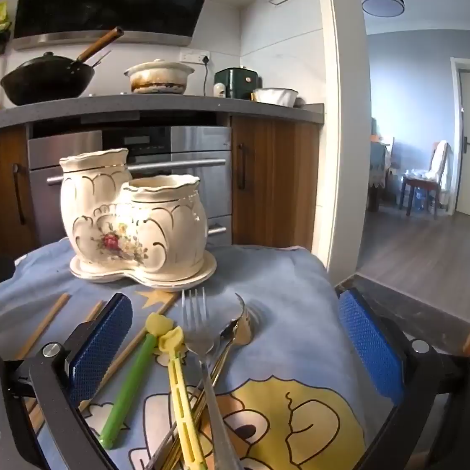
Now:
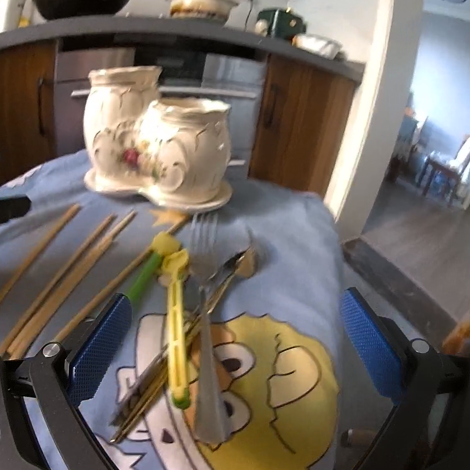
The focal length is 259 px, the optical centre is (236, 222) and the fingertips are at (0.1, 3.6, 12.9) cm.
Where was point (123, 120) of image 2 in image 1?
[98, 205]
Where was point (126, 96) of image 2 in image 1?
[97, 181]
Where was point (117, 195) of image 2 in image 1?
[104, 280]
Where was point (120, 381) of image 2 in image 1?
[134, 463]
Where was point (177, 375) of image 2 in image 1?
[190, 450]
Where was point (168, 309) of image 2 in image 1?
[170, 388]
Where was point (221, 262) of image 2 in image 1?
[217, 333]
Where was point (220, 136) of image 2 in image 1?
[194, 210]
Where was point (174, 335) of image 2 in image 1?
[180, 412]
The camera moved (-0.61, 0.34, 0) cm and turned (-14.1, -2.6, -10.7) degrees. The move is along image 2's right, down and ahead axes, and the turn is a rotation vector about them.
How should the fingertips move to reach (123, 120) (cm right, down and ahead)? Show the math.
In image 1: (98, 205)
Lens distortion: too large to triangulate
Estimated depth ≈ 22.7 cm
Right of the camera ≈ -11.3 cm
Down from the camera ≈ -10.2 cm
From the fingertips = (right, down, depth) - fingertips = (-11.3, -10.2, 22.7) - (0.1, 3.6, 12.9) = (-11.4, -13.8, 9.8) cm
Between the fingers? no
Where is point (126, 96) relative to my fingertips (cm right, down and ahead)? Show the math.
In image 1: (97, 181)
Lens distortion: too large to triangulate
Estimated depth ≈ 22.0 cm
Right of the camera ≈ -11.0 cm
Down from the camera ≈ -12.5 cm
From the fingertips = (right, down, depth) - fingertips = (-11.0, -12.5, 22.0) - (0.1, 3.6, 12.9) = (-11.1, -16.1, 9.1) cm
Between the fingers? no
